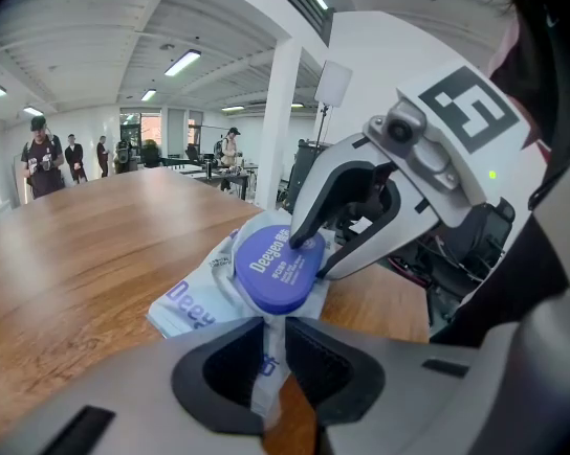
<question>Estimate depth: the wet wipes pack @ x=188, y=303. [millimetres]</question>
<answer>95 millimetres</answer>
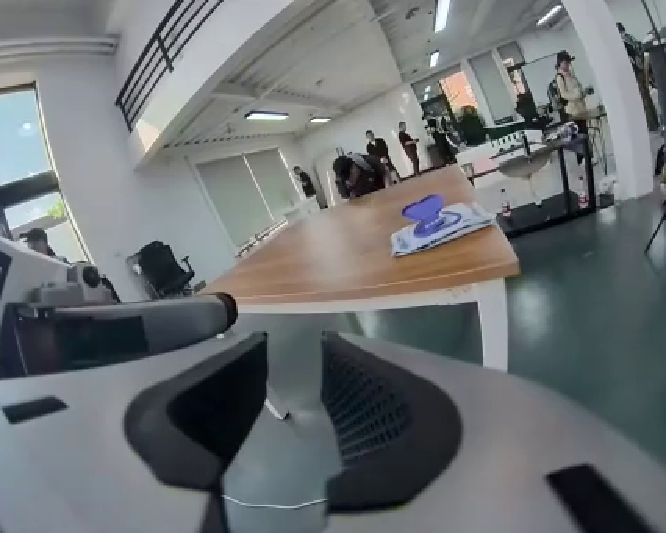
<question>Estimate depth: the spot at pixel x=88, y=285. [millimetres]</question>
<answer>117 millimetres</answer>
